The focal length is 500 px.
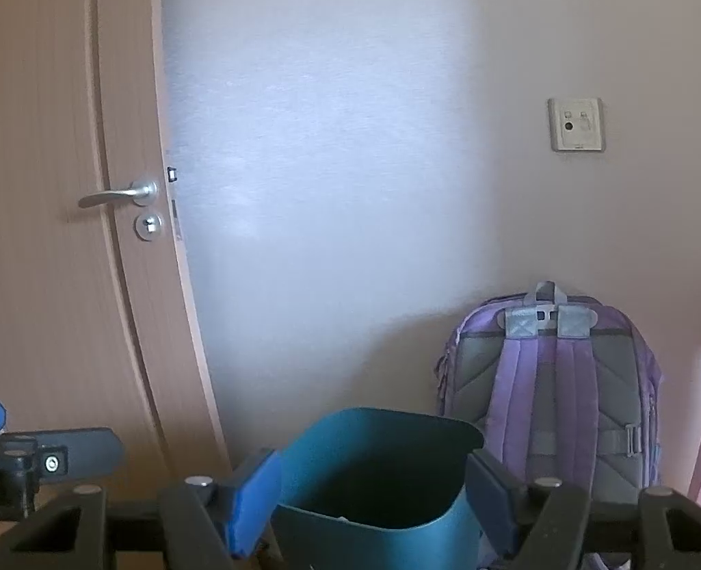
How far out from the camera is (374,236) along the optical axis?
84.6 centimetres

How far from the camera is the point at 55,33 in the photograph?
0.780 metres

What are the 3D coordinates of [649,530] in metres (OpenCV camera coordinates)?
(0.049, 0.039, 0.065)

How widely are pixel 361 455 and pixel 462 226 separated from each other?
38.3 cm

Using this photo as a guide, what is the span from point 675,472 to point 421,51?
85.0 cm

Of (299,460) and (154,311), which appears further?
(154,311)

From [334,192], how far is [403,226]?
129 millimetres

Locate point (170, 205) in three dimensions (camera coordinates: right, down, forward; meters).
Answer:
(-0.312, -0.142, 0.846)

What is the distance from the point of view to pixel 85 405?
973mm

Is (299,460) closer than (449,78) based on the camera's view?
Yes

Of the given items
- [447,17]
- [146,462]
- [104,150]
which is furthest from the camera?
[146,462]

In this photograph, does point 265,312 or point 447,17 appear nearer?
point 447,17

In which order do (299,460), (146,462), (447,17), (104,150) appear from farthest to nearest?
(146,462)
(104,150)
(447,17)
(299,460)

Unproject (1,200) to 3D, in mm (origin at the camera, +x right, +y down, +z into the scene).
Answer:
(-727, -196, 876)

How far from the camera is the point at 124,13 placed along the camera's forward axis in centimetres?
76.1

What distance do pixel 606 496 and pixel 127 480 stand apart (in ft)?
3.175

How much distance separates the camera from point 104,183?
847 millimetres

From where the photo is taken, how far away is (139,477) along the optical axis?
1.004m

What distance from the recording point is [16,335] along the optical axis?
94.8 centimetres

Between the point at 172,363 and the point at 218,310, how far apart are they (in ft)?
0.464

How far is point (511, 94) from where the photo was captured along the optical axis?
0.713 m

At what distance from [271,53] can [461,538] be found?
2.597 feet

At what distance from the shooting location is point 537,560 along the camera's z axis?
0.062m
